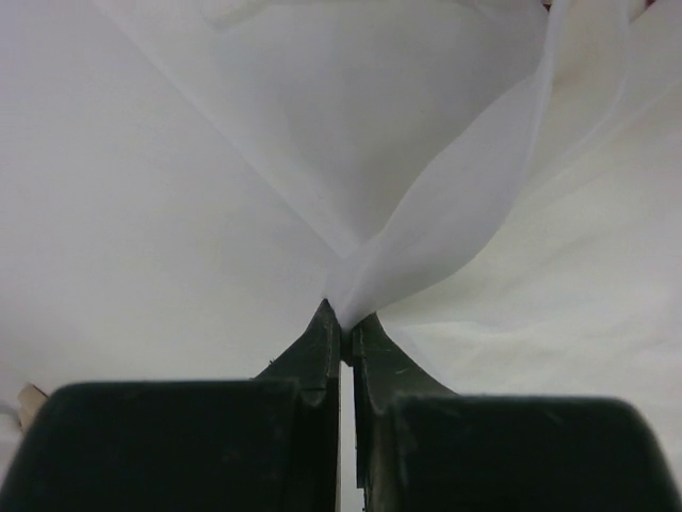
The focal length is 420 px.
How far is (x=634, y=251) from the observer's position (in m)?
0.155

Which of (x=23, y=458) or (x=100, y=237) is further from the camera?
(x=100, y=237)

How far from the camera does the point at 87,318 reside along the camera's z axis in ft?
0.939

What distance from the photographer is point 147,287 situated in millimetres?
250

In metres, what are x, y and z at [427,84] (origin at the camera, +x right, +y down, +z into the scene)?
(0.029, -0.062, 0.148)

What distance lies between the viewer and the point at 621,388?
0.605 ft

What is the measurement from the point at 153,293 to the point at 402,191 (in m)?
0.169

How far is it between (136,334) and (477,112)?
0.821 ft

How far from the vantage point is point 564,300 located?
17.3 cm

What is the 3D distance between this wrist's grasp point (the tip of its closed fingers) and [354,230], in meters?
0.049

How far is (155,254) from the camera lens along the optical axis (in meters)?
0.235

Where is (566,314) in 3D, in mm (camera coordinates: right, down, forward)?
(93, 24, 176)

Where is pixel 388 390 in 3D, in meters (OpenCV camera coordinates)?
(0.007, 0.023, 0.071)

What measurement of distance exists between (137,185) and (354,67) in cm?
13.0

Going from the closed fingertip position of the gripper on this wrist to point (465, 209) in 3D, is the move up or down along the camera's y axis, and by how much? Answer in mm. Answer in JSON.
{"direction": "up", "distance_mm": 38}

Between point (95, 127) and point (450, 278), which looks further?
point (95, 127)

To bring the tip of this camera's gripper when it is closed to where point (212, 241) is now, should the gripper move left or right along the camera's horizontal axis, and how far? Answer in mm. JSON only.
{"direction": "left", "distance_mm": 71}

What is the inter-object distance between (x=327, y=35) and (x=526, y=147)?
0.270 feet

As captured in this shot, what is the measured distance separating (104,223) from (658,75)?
26.0cm

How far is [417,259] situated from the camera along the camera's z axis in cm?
17.9

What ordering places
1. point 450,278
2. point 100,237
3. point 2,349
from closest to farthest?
point 450,278 → point 100,237 → point 2,349

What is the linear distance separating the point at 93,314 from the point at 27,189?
9.0cm

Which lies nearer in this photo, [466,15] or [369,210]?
[466,15]

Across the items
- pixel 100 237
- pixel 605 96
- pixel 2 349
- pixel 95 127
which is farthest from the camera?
pixel 2 349

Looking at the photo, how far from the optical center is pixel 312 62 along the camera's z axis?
0.516ft

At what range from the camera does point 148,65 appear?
0.179 metres

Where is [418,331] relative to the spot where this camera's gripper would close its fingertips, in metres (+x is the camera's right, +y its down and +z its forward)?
(0.034, 0.017, 0.054)
